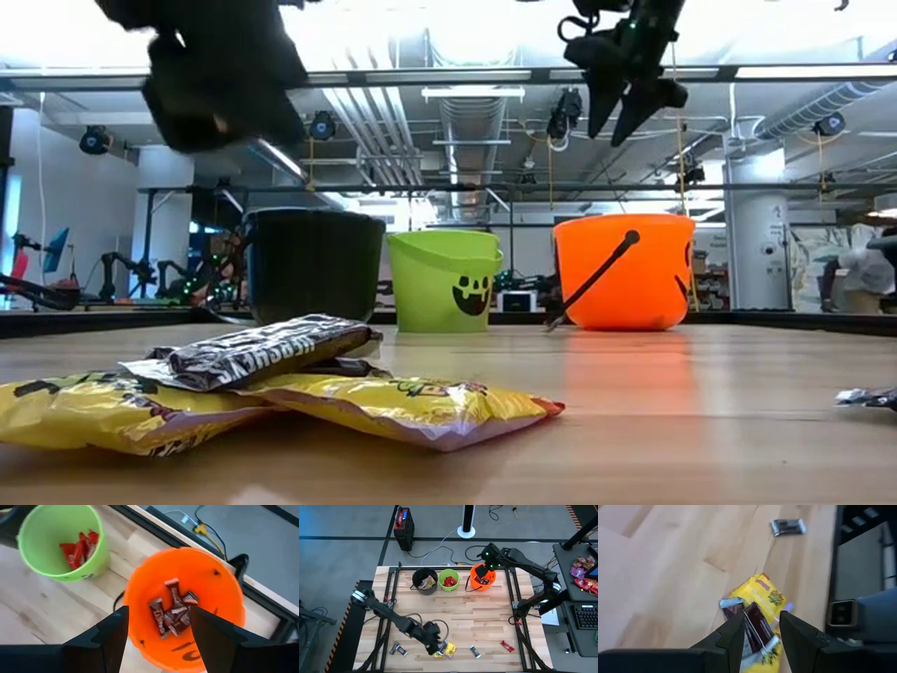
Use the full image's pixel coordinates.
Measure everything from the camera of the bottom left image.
- sideways and vertical correction to aim the gripper at the lime green bucket at column 62, row 542? Round it. Use a full sentence.
- The planar move that aligns the end effector with the lime green bucket at column 62, row 542 is 8 in left and 1 in up.
- How far forward is the lime green bucket at column 62, row 542, measured from the fingertips along where the gripper points? Round it. Use a full sentence.
- In the pointing direction, the distance still to close between the jaws and the lime green bucket at column 62, row 542 is 11 in.
